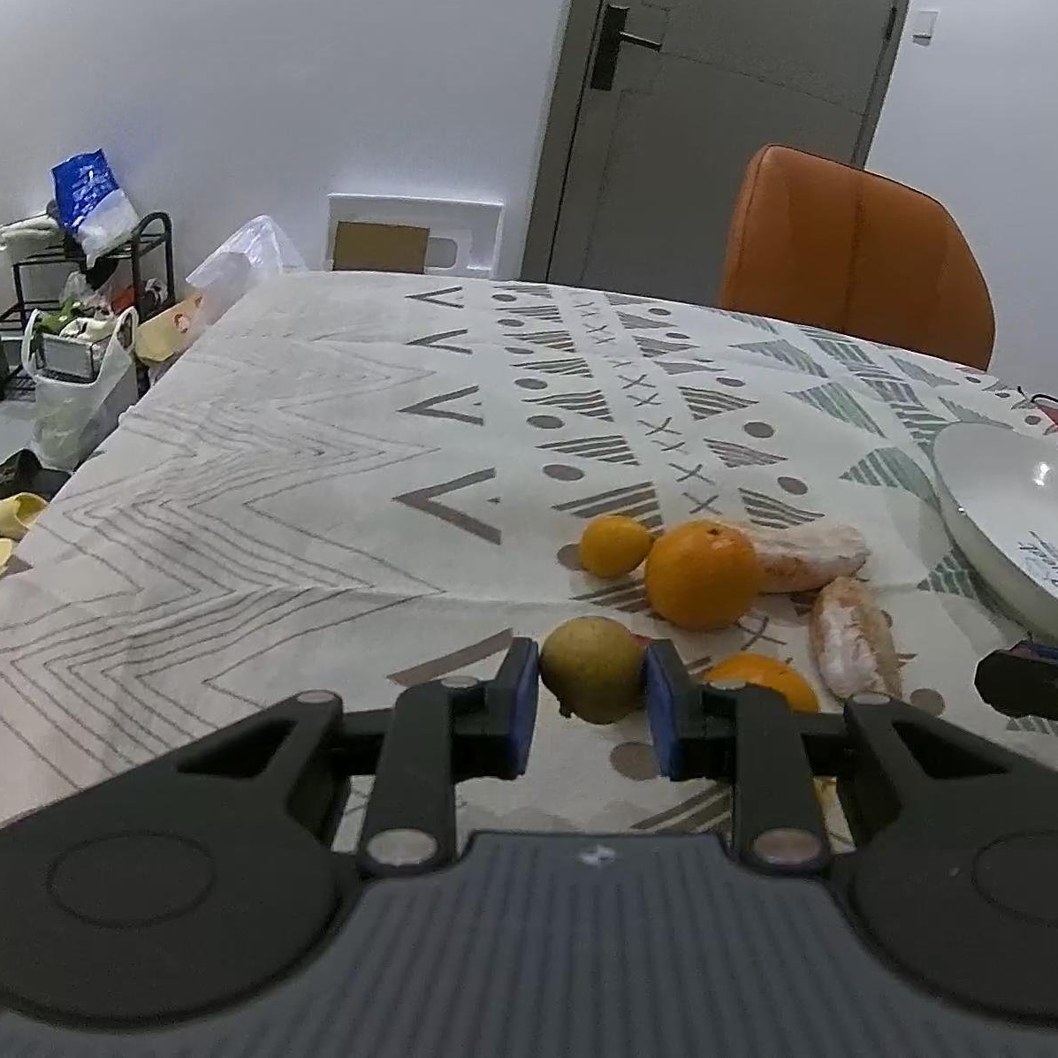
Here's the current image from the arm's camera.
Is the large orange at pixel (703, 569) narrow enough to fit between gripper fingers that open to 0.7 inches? No.
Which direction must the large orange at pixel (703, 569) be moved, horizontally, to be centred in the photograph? left
